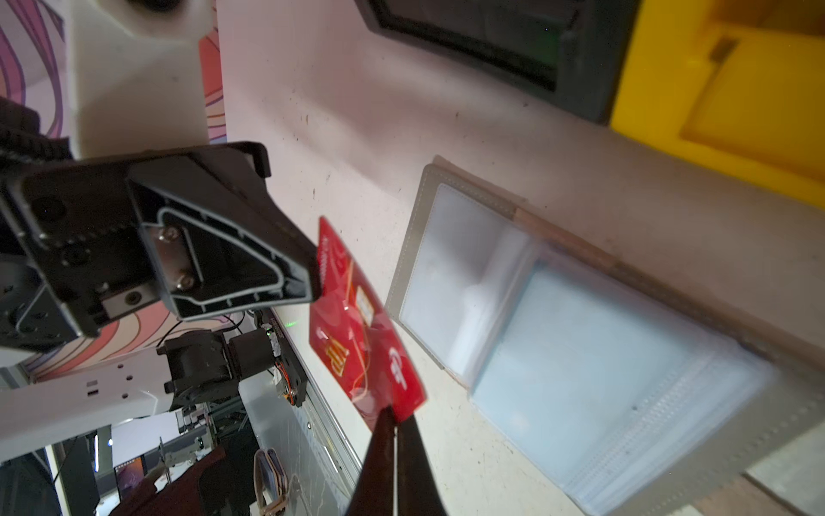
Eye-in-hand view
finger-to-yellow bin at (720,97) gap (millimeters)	109
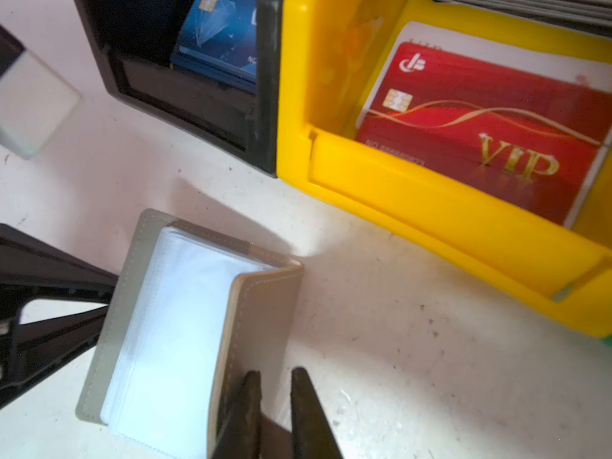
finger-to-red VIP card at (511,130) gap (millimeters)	131
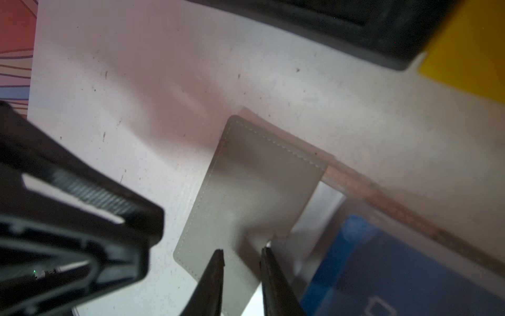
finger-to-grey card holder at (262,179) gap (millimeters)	41
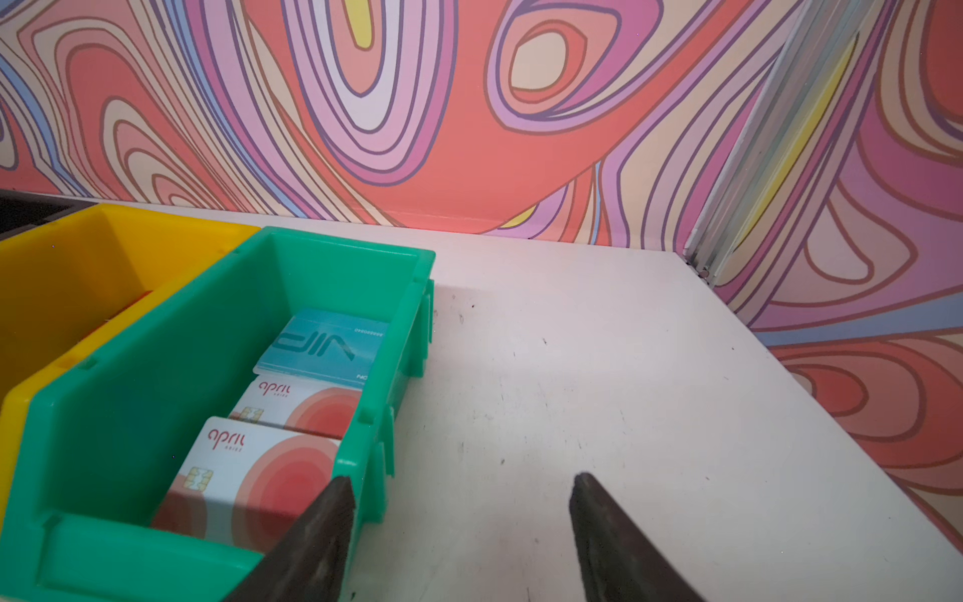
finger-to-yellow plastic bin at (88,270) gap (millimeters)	291
